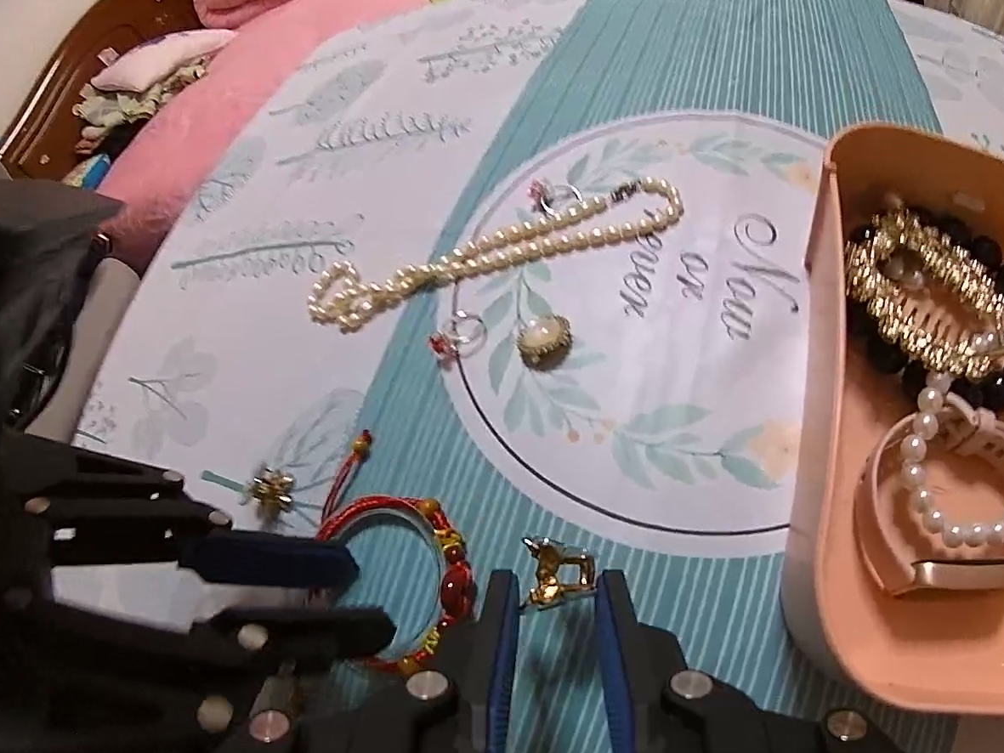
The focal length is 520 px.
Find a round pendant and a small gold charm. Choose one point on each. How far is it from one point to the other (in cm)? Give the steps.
Round pendant: at (546, 337), depth ≈ 17.7 cm
Small gold charm: at (570, 591), depth ≈ 13.1 cm
Difference in the image plane ≈ 7.6 cm
Depth difference = 17.7 - 13.1 = 4.6 cm
Distance = √(difference in the image plane² + depth difference²) = √(7.6² + 4.6²) = 8.9 cm
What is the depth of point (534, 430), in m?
0.173
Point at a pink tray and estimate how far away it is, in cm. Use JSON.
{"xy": [910, 656], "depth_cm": 11.9}
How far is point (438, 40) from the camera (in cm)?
30.3
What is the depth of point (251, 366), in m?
0.221
